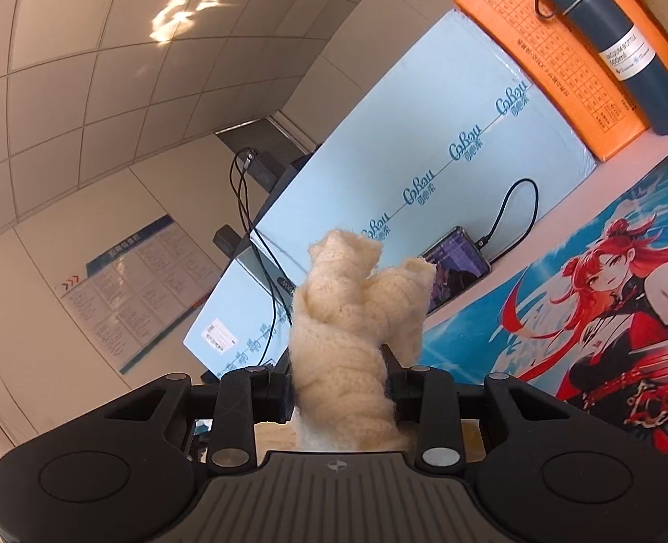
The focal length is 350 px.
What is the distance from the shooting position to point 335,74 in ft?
12.39

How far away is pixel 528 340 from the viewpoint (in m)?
0.26

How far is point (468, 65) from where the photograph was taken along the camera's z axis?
373 mm

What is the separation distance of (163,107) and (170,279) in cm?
141.2

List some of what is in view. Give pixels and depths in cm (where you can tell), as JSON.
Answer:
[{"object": "sweater", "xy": [347, 313]}, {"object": "orange box", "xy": [562, 44], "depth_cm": 30.5}, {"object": "dark blue flask", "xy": [620, 44]}]

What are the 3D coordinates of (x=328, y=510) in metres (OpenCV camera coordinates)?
(-0.001, 0.035, 0.045)

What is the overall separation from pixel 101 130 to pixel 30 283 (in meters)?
1.20

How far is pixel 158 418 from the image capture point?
6.6 centimetres

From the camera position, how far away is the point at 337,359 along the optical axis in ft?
0.38

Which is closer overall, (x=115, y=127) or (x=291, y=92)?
(x=115, y=127)

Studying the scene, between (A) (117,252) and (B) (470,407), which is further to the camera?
(A) (117,252)

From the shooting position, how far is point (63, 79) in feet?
4.60

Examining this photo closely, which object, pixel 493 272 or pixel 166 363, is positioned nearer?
pixel 493 272

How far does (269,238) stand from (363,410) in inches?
19.63

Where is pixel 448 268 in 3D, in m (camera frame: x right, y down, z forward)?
(0.154, -0.003, 0.467)

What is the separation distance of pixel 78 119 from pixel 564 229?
259.1cm

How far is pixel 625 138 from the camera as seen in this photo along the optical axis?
0.32 meters

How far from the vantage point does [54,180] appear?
1.98m
